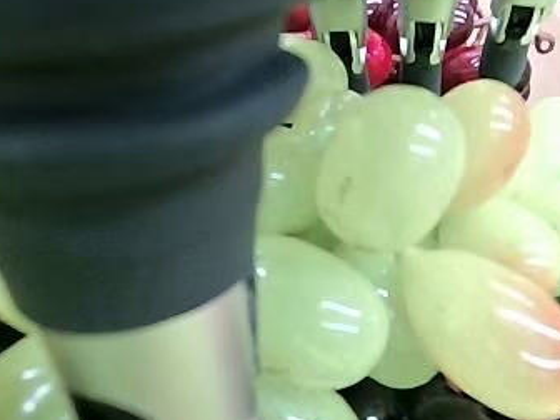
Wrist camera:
Comparing how far the spot at (310, 52) and the spot at (239, 307) are from the camera, the farther is the spot at (310, 52).
The distance from the camera to the spot at (140, 357) is 63mm.
The camera sees the spot at (272, 139) at a depth of 118mm.
The range from the camera to the spot at (244, 375) is 72mm.
From the lens, the spot at (215, 325) is about 65mm away.
The spot at (140, 357) and the spot at (272, 139) are 65mm apart.
By my estimate, the spot at (489, 69) is 156mm from the camera.
